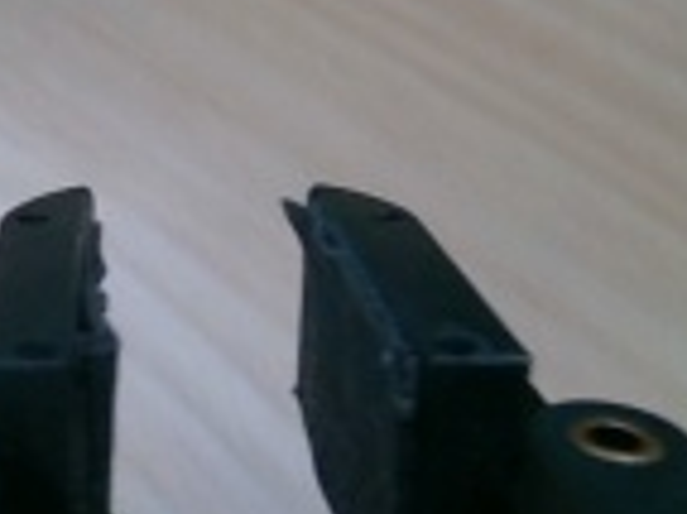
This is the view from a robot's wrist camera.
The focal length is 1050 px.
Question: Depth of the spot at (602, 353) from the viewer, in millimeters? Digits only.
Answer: 211

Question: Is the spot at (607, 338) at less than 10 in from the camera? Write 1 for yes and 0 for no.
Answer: 1

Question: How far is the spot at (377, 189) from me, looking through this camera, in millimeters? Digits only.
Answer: 226

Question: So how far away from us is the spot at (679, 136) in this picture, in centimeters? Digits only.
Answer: 24.8

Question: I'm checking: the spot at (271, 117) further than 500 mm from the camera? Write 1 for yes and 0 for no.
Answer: 0

